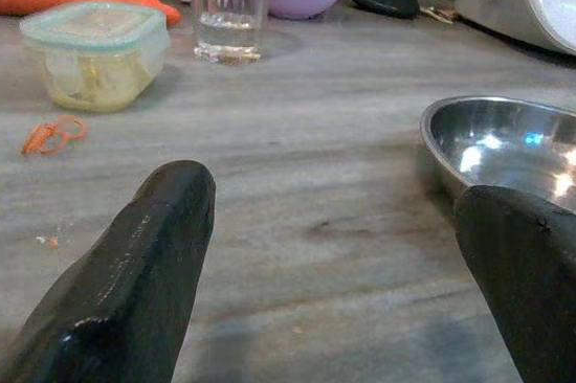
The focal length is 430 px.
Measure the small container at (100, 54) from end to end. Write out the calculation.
True span ≈ 8.2 cm
Edge pixels: (37, 68), (169, 41)
Span in pixels = sqrt((169 - 37)^2 + (68 - 41)^2) = 135 px
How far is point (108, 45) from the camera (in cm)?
22.8
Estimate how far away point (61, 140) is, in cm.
22.1
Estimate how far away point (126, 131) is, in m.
0.238
